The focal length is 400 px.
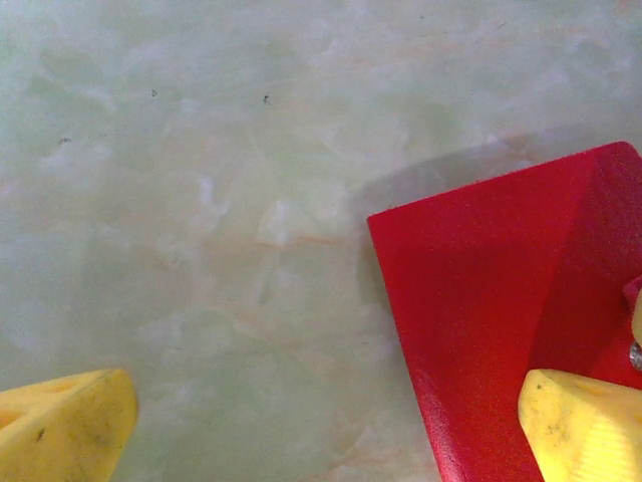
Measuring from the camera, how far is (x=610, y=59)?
0.119 m

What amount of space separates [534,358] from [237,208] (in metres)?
0.081

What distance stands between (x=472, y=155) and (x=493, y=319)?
0.047 meters

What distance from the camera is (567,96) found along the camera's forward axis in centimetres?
11.6

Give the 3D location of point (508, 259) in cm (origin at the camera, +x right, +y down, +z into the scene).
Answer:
(4.5, 0.5, 9.4)

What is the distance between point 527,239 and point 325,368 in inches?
2.32

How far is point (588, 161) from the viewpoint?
3.85 inches

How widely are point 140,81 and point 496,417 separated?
0.120 meters

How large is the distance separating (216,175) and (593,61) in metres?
0.117

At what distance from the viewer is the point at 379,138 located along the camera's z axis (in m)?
0.108

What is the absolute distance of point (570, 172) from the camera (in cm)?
9.7

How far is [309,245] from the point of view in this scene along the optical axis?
4.05 inches

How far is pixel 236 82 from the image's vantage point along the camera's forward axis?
104mm

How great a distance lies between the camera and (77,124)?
9.8 centimetres

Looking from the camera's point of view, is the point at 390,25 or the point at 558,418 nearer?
the point at 558,418

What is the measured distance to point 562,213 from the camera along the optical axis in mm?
96

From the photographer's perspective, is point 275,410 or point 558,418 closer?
point 558,418

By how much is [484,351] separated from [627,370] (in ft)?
0.114

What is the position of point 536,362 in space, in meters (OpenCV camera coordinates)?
(0.051, 0.029, 0.093)

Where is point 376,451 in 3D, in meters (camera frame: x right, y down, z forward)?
(0.014, 0.054, 0.101)
